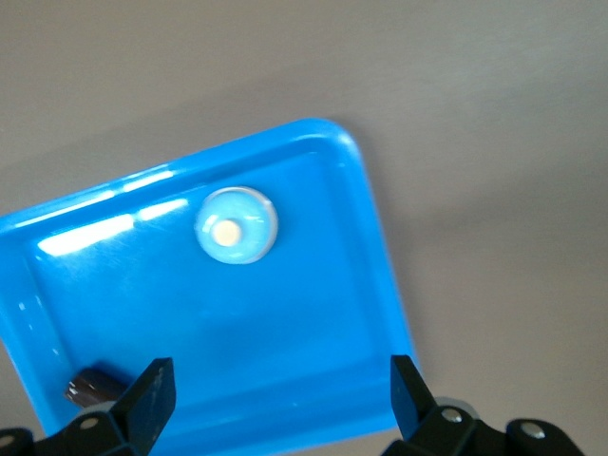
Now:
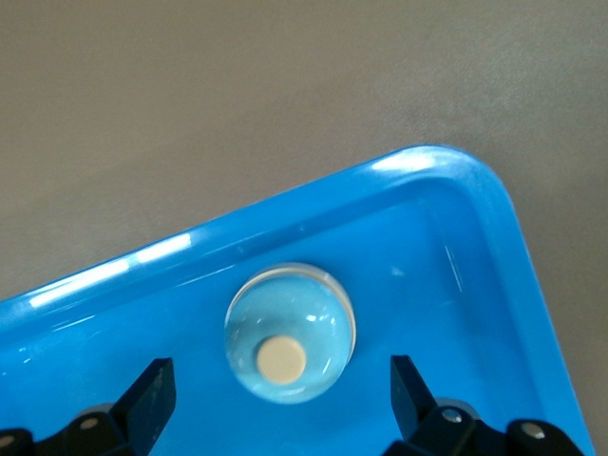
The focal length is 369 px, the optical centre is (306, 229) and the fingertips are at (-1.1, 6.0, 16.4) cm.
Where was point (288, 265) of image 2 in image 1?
[237, 187]
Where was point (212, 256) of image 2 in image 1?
[189, 177]
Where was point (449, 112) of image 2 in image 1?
[336, 99]
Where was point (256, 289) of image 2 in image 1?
[215, 196]
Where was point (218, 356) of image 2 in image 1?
[193, 241]
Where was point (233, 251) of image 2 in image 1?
[202, 174]
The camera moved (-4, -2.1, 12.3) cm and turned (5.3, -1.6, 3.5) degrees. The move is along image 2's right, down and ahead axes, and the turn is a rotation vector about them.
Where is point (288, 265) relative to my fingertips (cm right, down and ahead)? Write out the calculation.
Same point in image 1: (237, 187)
Lens distortion: small
With the camera's turn undone = (237, 187) rotated by (-5.3, 1.6, -3.5) degrees = (247, 225)
Disparity in x = 247 − 288 = -41 px
Pixels from centre = 247 − 306 = -59 px
Depth = (focal length × move right − pixels from centre × move ahead) / disparity = (369 × (-4) − (-59) × 12.3) / (-41) = (-1476 − (-725.7)) / (-41) = -750.3 / (-41) = 18.3 cm
Right of the camera = (x − centre x) × depth / focal length = (288 − 306) × 18.3 / 369 = -0.9 cm
Down from the camera = (y − centre y) × depth / focal length = (265 − 229) × 18.3 / 369 = 1.8 cm
Offset = (right, down, depth) − fingertips = (-0.9, 1.8, 18.3) − (-1.1, 6.0, 16.4) = (0.2, -4.2, 1.9) cm
If I closed now, would that point be between the fingertips? no
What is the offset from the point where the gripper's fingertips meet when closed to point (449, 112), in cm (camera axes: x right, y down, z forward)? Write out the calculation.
Same point in image 1: (336, 99)
Lens distortion: small
With the camera's turn undone = (336, 99) rotated by (-5.3, 1.6, -3.5) degrees = (339, 134)
Disparity in x = 339 − 449 = -110 px
Pixels from centre = 339 − 306 = 33 px
Depth = (focal length × move right − pixels from centre × move ahead) / disparity = (369 × (-4) − 33 × 12.3) / (-110) = (-1476 − 405.9) / (-110) = -1881.9 / (-110) = 17.1 cm
Right of the camera = (x − centre x) × depth / focal length = (449 − 306) × 17.1 / 369 = 6.6 cm
Down from the camera = (y − centre y) × depth / focal length = (112 − 229) × 17.1 / 369 = -5.4 cm
Offset = (right, down, depth) − fingertips = (6.6, -5.4, 17.1) − (-1.1, 6.0, 16.4) = (7.7, -11.4, 0.7) cm
If I closed now, would that point be between the fingertips? no
